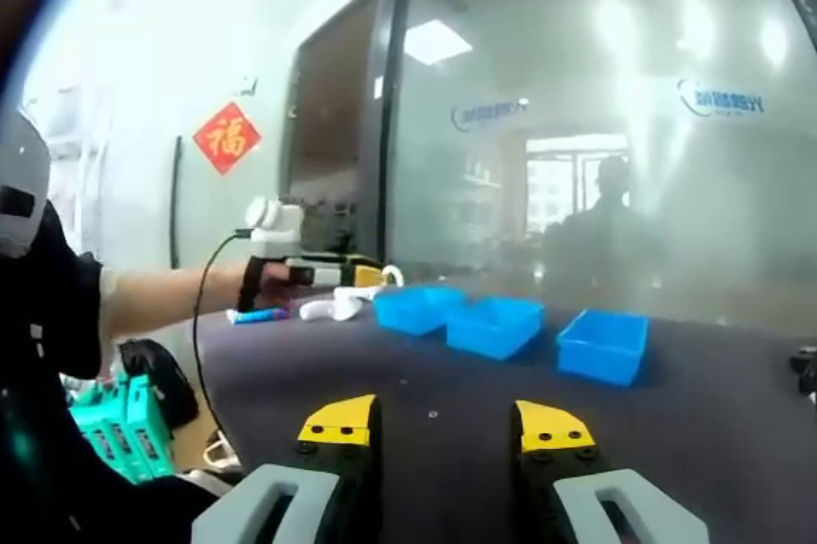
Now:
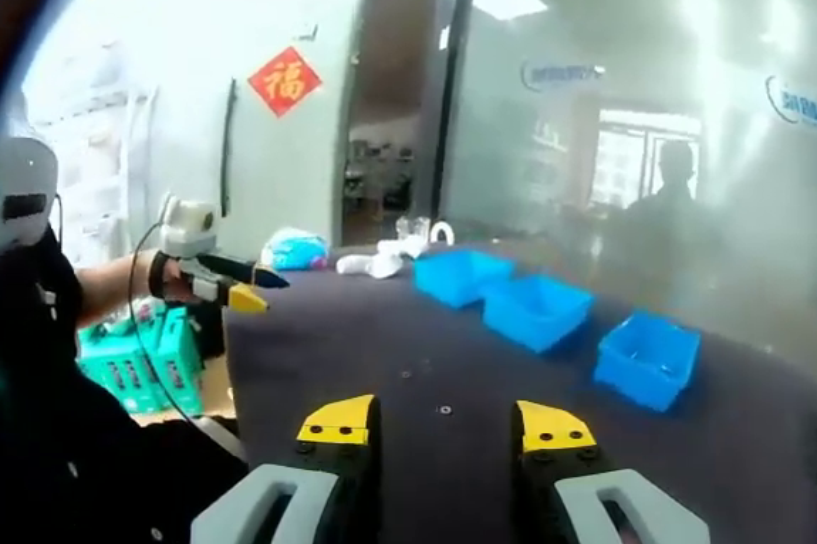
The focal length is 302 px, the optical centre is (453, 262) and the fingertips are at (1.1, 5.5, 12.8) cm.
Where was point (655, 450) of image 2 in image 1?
[628, 428]
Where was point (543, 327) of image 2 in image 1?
[503, 338]
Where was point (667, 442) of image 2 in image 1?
[636, 417]
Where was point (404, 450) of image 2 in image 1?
[401, 454]
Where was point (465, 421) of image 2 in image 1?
[455, 424]
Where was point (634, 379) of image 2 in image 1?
[595, 362]
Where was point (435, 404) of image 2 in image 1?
[424, 411]
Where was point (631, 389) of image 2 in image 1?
[594, 372]
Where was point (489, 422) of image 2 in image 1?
[480, 424]
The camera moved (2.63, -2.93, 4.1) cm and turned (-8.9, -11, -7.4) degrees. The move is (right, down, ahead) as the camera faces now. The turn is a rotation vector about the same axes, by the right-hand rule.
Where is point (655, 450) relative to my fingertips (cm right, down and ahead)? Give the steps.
Match in image 1: (628, 428)
Lens distortion: too large to triangulate
Depth by eye ≈ 20.1 cm
Right of the camera ≈ 19.7 cm
Down from the camera ≈ 18.4 cm
From the fingertips = (right, down, depth) - fingertips = (19.7, 18.4, 20.1) - (1.1, 5.5, 12.8) = (18.6, 12.9, 7.3) cm
Between the fingers? no
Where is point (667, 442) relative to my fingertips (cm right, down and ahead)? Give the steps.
Match in image 1: (636, 417)
Lens distortion: too large to triangulate
Depth by eye ≈ 20.8 cm
Right of the camera ≈ 21.8 cm
Down from the camera ≈ 18.4 cm
From the fingertips = (right, down, depth) - fingertips = (21.8, 18.4, 20.8) - (1.1, 5.5, 12.8) = (20.7, 12.9, 8.0) cm
Between the fingers? no
